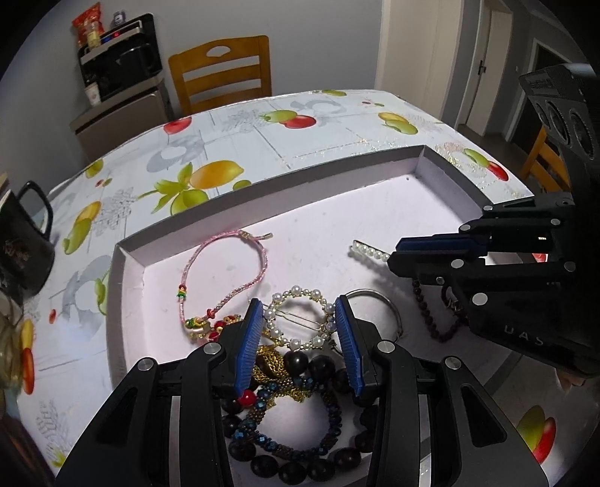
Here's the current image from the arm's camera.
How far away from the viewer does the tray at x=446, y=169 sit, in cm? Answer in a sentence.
The tray at x=446, y=169 lies at roughly 18.1 cm from the camera.

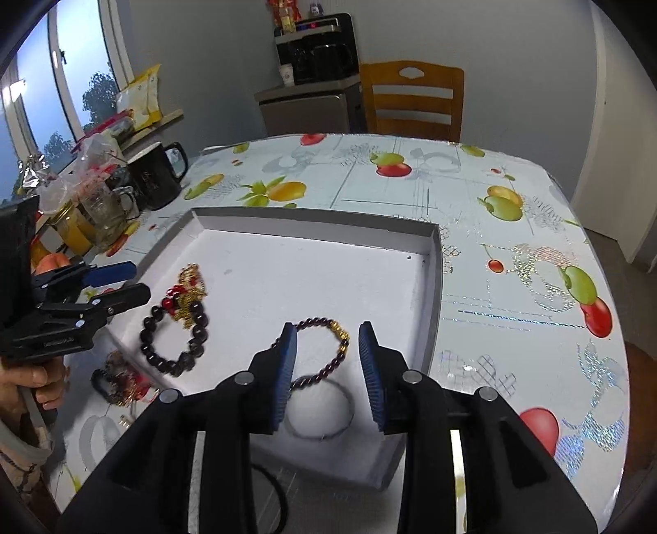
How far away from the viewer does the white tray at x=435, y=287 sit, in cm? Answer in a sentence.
The white tray at x=435, y=287 lies at roughly 16.2 cm from the camera.

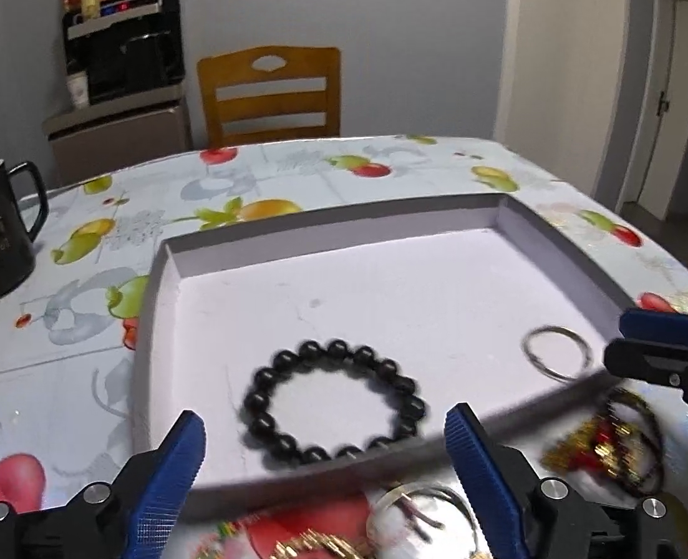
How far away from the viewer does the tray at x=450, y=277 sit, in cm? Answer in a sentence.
The tray at x=450, y=277 lies at roughly 27.8 cm from the camera.

